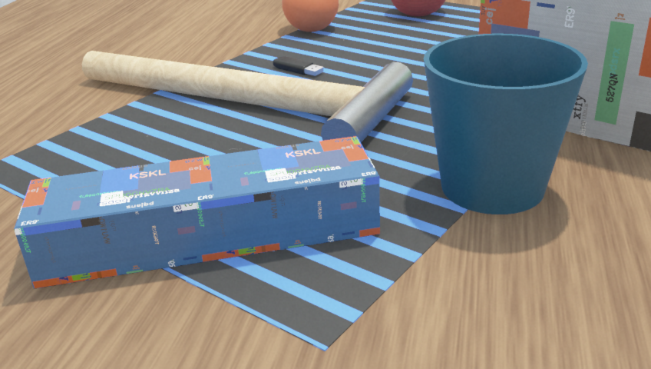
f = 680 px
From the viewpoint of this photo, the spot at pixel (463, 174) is thirty-eight centimetres away.
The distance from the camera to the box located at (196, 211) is thirty-four centimetres.
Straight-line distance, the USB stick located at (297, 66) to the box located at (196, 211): twenty-seven centimetres.
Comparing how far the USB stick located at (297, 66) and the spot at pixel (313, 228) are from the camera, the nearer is the spot at pixel (313, 228).
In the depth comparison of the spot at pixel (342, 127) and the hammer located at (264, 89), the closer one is the spot at pixel (342, 127).
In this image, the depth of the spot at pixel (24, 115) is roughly fifty-four centimetres.
